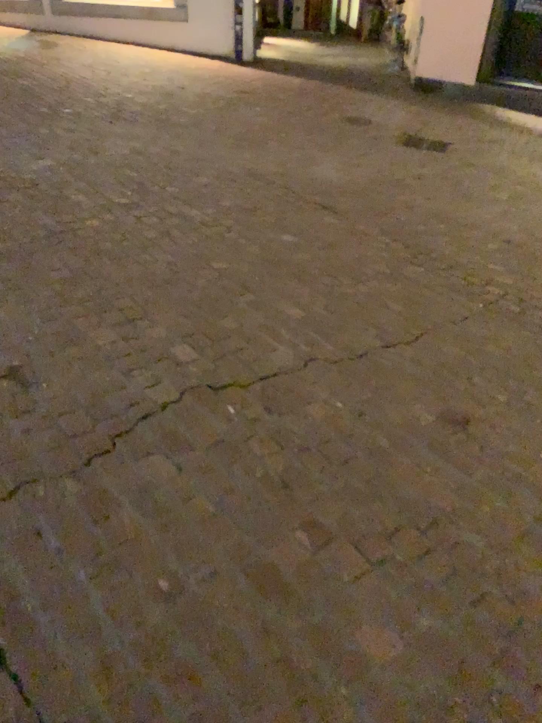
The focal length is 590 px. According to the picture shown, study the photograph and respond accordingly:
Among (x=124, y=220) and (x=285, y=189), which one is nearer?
(x=124, y=220)

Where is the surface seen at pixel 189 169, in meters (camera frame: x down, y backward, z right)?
(-1.36, -4.38, -0.60)

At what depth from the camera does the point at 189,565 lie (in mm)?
1484

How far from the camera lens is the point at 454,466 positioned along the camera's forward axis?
1.99 metres

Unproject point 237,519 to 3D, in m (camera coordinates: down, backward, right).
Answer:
(0.46, -1.63, -0.09)

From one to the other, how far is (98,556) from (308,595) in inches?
20.7

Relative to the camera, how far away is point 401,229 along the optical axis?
3.99 meters

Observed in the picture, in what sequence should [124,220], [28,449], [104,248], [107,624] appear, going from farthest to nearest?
1. [124,220]
2. [104,248]
3. [28,449]
4. [107,624]

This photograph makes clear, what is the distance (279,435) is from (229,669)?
2.69 ft

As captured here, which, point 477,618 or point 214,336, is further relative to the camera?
point 214,336

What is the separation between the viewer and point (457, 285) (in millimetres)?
3316

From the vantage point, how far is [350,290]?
3033mm

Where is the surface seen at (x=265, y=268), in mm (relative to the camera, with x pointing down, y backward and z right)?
(-447, -3104, -24)

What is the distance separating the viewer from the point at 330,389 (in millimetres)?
2246

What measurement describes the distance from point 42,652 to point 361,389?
4.64ft

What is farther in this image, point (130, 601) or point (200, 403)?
point (200, 403)

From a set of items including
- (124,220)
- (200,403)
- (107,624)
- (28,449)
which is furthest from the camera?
(124,220)

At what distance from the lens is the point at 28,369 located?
2051 millimetres

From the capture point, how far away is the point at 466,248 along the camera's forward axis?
3.85 metres

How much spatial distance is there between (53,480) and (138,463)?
0.24 m

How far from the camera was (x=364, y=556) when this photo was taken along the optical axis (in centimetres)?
160

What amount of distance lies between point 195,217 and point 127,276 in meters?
0.95

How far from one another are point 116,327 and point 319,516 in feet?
3.83
